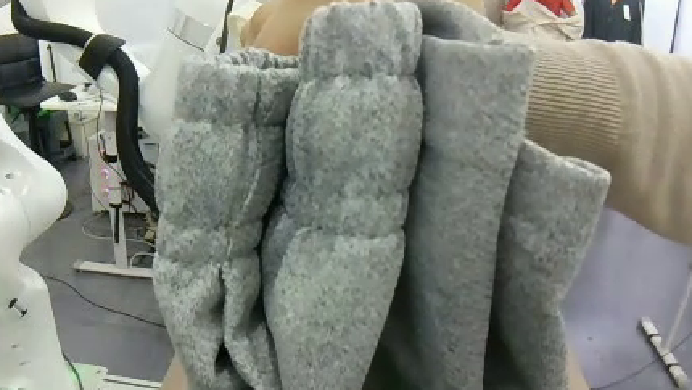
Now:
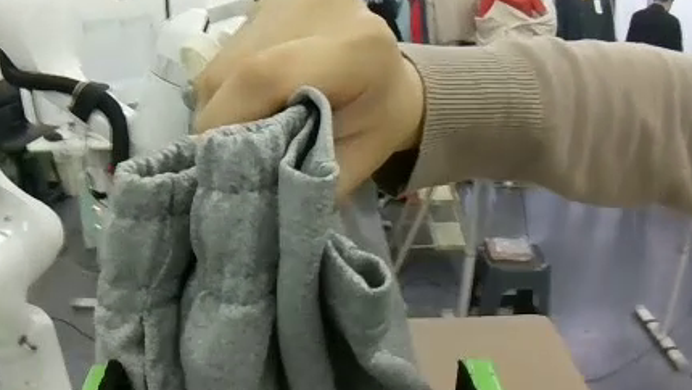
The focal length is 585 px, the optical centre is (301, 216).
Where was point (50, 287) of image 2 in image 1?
[52, 248]
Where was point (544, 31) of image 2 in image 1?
[572, 32]
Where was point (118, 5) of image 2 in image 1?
out of view
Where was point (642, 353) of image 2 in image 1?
[645, 367]
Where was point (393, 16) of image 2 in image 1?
hidden
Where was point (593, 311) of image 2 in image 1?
[597, 319]
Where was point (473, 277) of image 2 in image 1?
hidden
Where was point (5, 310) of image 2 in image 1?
out of view
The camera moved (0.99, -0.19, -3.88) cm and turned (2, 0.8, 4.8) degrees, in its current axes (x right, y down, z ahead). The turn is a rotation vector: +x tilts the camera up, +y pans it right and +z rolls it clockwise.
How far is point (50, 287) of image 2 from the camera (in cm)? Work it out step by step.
Match in image 1: (52, 248)
Lens distortion: too large to triangulate
Depth: about 289.6 cm
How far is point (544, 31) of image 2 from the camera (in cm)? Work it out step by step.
Match in image 1: (572, 32)
Lens distortion: too large to triangulate
Depth: about 371.1 cm
